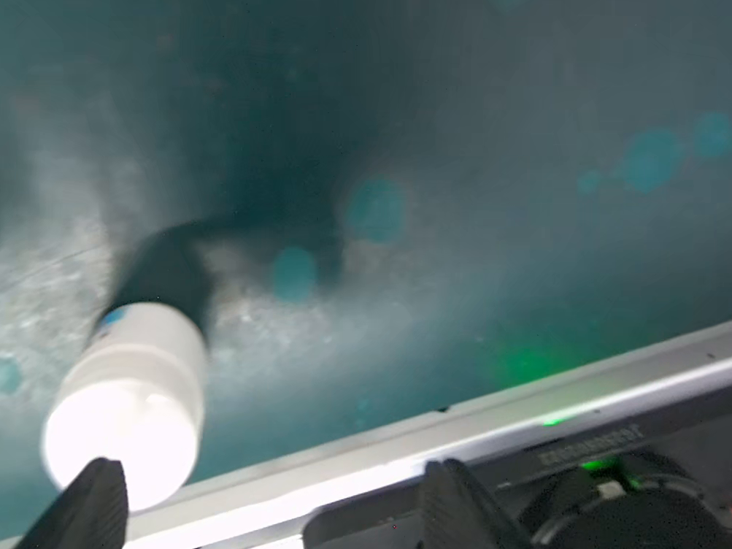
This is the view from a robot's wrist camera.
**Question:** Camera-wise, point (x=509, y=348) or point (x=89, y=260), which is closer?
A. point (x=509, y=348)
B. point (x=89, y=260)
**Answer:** B

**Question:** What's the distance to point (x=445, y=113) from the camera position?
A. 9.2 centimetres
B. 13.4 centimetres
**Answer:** B

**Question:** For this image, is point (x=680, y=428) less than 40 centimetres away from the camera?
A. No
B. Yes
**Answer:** B

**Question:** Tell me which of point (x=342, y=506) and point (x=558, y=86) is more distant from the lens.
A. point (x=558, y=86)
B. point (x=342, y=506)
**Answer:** B

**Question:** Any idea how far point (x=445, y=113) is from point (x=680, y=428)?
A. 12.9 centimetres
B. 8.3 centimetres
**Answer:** A

